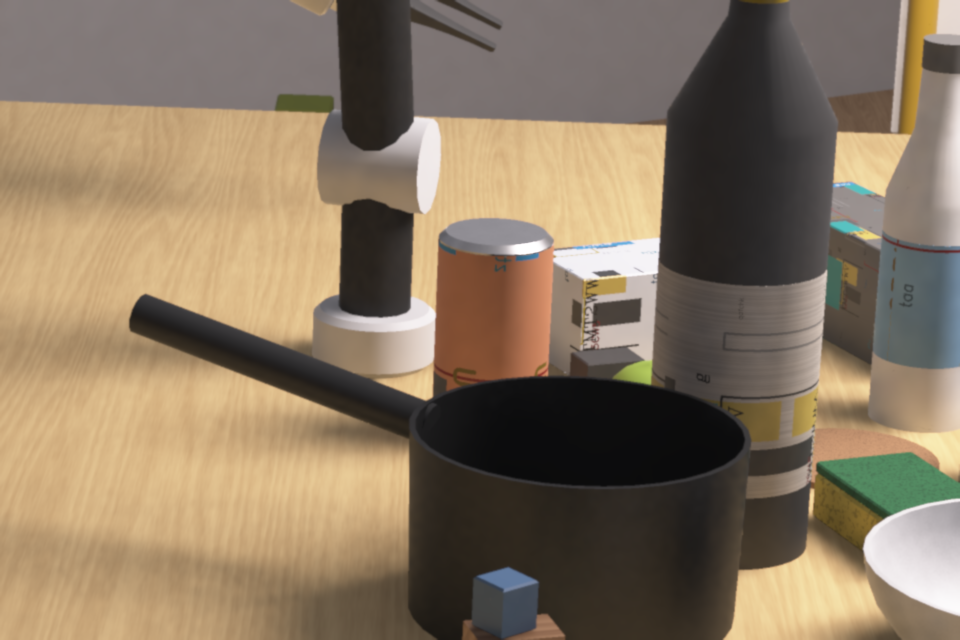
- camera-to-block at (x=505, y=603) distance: 1.42 m.
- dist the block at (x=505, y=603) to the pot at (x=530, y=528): 0.13 m.
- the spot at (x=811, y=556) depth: 1.73 m.
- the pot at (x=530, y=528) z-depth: 1.55 m.
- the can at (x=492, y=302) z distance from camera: 1.83 m.
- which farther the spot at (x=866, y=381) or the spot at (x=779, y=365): The spot at (x=866, y=381).
